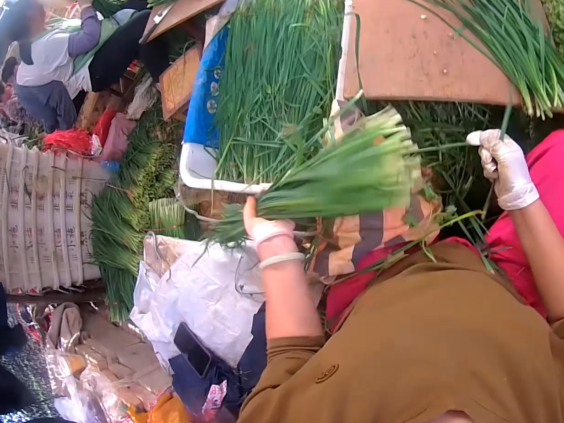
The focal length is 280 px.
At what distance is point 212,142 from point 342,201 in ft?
1.86

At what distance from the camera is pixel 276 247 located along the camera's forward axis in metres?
0.46

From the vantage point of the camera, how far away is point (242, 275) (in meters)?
0.63

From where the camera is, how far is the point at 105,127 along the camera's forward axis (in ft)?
3.91

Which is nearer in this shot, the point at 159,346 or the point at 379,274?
the point at 379,274

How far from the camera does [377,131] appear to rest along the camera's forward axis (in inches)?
15.97

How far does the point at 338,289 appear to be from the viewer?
0.48 metres

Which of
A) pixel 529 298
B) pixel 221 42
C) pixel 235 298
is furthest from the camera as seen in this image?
pixel 221 42

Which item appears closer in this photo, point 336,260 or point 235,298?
point 336,260

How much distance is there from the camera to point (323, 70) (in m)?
0.65

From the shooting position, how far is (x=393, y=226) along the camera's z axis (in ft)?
1.40

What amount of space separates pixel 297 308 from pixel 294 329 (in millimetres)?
33

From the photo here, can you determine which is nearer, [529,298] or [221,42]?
[529,298]

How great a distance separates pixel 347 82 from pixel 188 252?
55.8cm

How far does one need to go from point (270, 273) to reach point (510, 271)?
401 mm

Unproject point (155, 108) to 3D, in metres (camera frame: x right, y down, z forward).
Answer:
(-0.701, -0.528, 1.332)

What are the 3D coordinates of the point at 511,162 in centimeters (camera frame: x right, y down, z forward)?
(30.2, -6.3, 27.9)

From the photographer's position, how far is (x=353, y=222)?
0.44 m

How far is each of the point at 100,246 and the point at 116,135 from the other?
55.9 cm

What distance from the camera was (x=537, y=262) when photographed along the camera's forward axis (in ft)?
0.82

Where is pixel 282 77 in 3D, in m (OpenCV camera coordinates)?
(-0.008, -0.355, 0.690)

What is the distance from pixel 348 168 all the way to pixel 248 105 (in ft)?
1.58

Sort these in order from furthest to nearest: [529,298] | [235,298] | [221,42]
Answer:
[221,42] → [235,298] → [529,298]
